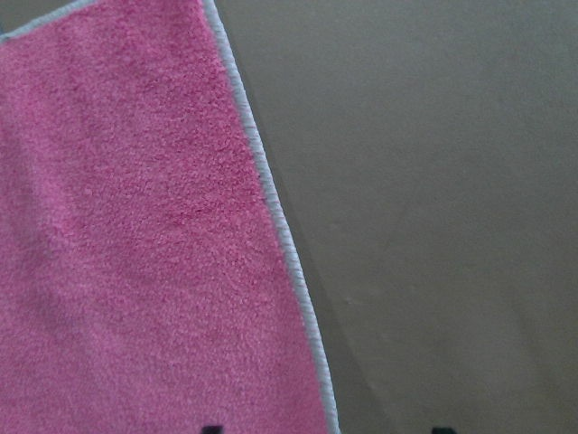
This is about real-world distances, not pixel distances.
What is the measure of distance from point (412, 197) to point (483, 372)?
82 millimetres

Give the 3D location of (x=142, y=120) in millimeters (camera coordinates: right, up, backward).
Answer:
(-72, 46, -202)

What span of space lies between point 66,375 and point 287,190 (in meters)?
0.145

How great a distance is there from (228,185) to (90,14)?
0.111 meters

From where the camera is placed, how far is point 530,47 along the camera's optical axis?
0.591 feet

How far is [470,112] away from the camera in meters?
0.184

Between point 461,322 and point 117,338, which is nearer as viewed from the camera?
point 461,322

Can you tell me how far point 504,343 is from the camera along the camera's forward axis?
0.596ft

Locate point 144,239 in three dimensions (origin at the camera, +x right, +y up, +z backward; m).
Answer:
(-0.070, -0.011, -0.202)

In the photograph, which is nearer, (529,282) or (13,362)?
(529,282)

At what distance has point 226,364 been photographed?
19.6cm

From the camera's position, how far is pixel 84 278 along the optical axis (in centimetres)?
20.6

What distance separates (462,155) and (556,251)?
0.057 m

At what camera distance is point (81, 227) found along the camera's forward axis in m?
0.207

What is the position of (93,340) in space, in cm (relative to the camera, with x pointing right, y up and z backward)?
(-9.7, -6.2, -20.6)

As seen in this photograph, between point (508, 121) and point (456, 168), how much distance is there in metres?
0.030

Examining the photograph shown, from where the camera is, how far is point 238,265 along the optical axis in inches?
7.71

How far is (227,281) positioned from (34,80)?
0.465 feet

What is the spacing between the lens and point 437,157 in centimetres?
18.5

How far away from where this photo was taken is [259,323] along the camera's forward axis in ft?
0.638
